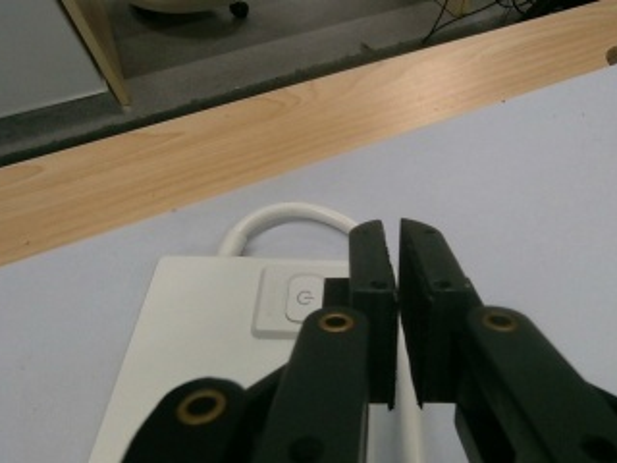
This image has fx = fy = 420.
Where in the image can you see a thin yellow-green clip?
No thin yellow-green clip visible

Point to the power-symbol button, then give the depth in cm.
(299, 298), 15.4 cm

